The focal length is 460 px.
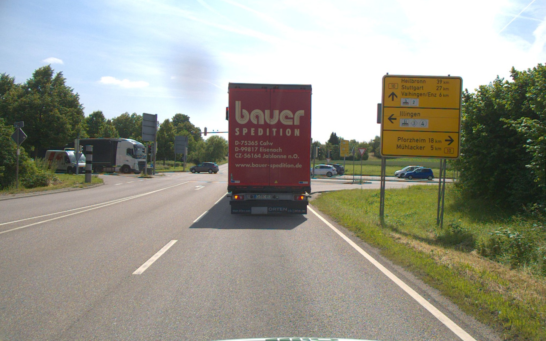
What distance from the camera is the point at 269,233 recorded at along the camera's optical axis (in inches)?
419

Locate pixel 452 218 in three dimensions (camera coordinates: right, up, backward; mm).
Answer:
(5798, -1602, -15166)

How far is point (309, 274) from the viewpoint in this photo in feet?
21.6

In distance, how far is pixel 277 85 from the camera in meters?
14.5

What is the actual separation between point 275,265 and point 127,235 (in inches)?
169

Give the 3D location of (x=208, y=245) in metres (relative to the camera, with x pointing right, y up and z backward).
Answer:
(-1.36, -1.44, -8.97)

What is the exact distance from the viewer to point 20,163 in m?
27.7

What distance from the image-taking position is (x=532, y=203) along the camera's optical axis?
1311 centimetres

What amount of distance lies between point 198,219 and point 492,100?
12.6 m

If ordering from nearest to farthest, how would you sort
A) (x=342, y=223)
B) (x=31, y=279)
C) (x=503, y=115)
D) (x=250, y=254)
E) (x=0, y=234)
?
(x=31, y=279)
(x=250, y=254)
(x=0, y=234)
(x=342, y=223)
(x=503, y=115)

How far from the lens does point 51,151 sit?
49.3 m

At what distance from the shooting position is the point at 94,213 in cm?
1408

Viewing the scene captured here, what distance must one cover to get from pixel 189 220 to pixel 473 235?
7.79m

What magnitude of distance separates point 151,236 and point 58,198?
38.6 feet

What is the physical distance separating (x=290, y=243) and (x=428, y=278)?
333 cm

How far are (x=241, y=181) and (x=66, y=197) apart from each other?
35.5 feet

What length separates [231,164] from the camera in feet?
45.6

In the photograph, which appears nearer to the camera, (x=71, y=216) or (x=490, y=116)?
(x=71, y=216)

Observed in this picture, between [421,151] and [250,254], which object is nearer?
[250,254]

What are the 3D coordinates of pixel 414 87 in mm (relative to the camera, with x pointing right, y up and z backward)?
(4387, 2432, -14683)

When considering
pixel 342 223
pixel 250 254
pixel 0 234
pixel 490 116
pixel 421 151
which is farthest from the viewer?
pixel 490 116

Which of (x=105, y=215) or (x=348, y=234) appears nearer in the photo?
(x=348, y=234)

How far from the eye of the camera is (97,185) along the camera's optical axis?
28.6 m
